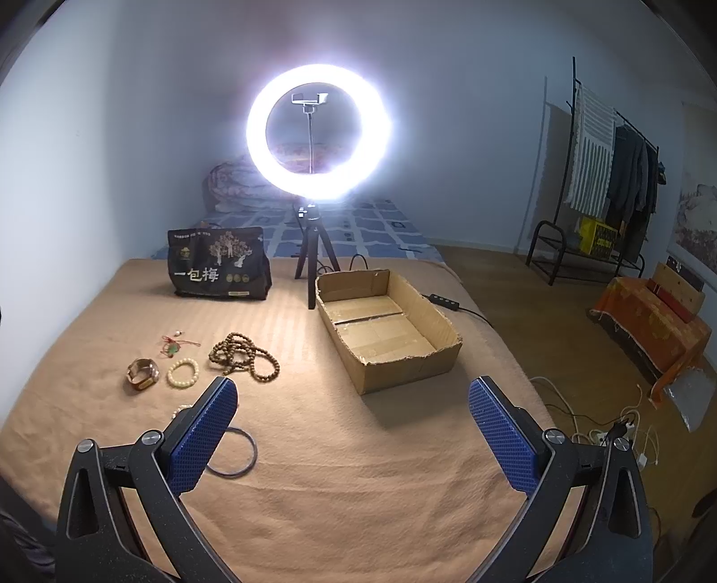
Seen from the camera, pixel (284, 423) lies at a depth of 31.6 cm.
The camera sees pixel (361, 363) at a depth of 33.4 cm.
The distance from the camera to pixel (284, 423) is 31.6 cm.
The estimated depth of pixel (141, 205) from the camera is 67.8 cm.
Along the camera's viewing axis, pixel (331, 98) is 39.9 cm out.
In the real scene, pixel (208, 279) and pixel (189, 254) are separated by 7.3 cm, point to point.
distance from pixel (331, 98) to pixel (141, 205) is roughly 72.1 cm
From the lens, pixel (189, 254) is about 51.7 cm away.
